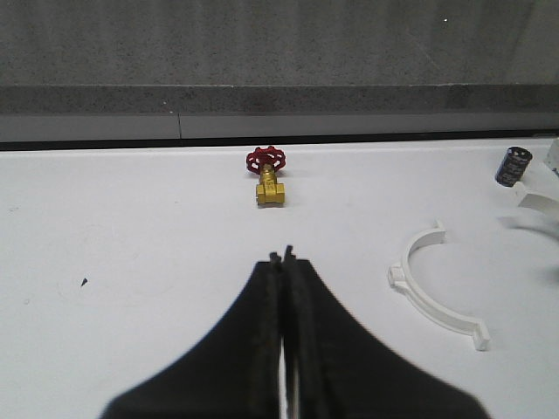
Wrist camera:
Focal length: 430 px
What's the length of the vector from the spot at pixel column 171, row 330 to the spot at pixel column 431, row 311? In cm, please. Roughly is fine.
Best guess: 25cm.
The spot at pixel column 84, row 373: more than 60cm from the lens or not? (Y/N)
N
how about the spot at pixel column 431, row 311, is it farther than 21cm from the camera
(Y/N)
Y
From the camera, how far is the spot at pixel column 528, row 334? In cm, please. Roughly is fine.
41cm or so.
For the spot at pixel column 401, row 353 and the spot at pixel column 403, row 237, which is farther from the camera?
That's the spot at pixel column 403, row 237.
